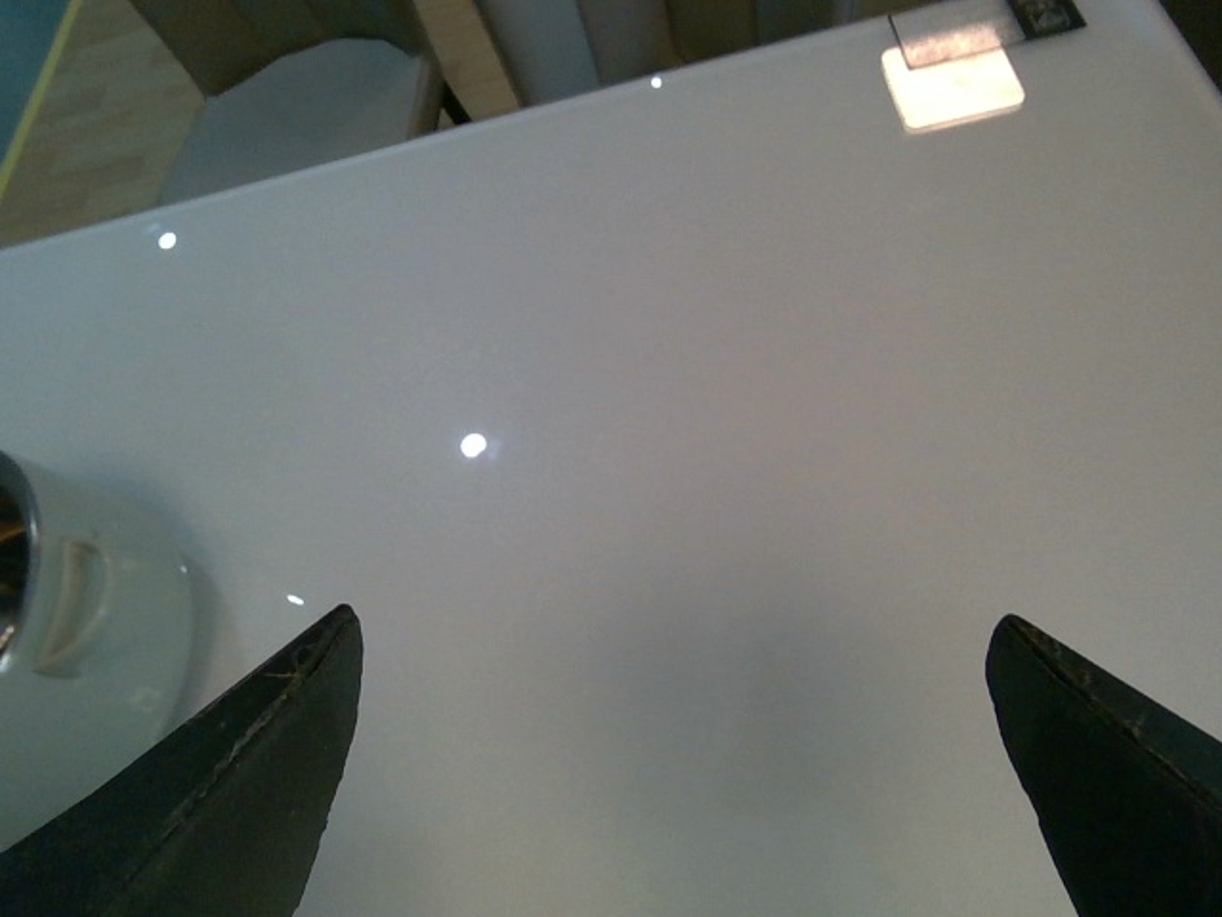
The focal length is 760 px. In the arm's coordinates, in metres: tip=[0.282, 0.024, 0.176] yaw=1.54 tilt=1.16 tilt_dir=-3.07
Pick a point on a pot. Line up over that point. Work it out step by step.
Pot: at (77, 612)
Spot straight below the gripper: (774, 907)
Offset right in the image ≈ -0.357 m
Offset up in the image ≈ 0.131 m
Image right, in the arm's axes = (cos(yaw), sin(yaw)) = (cos(1.54), sin(1.54)) = (0.031, 1.000)
Image up, in the arm's axes = (-sin(yaw), cos(yaw)) = (-1.000, 0.031)
Move = offset right × image right + offset up × image up = -0.357 × (0.031, 1.000) + 0.131 × (-1.000, 0.031) = (-0.142, -0.353) m
Goal = tip + move = (0.282, 0.024) + (-0.142, -0.353) = (0.140, -0.329) m
Distance to move = √((-0.142)² + (-0.353)²) = 0.380 m
Lined up to begin with (within 0.02 m)? 0.380 ≥ 0.02, so no
